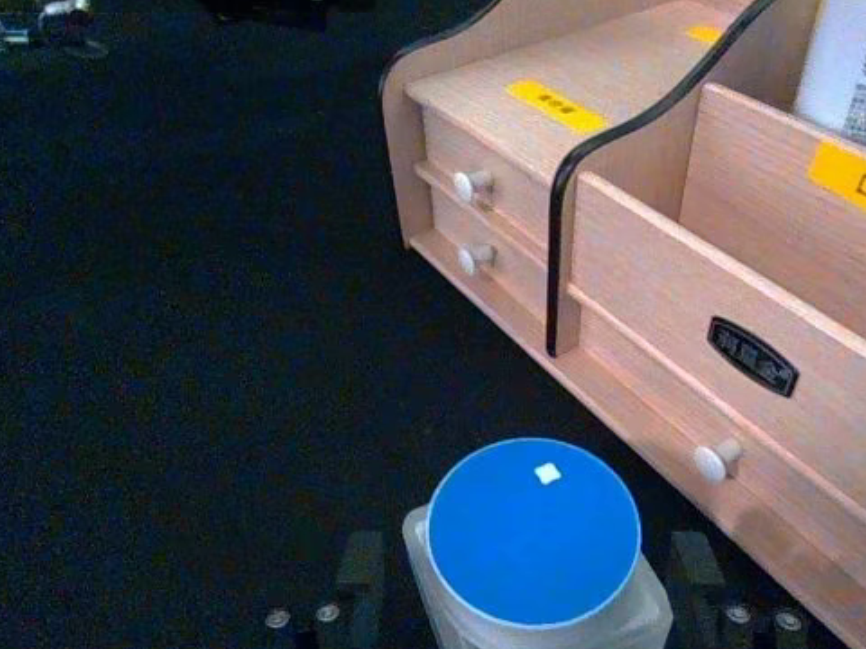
Input: For a two-finger grasp, how wide is the round blue lid?
Output: Approx. 2 inches
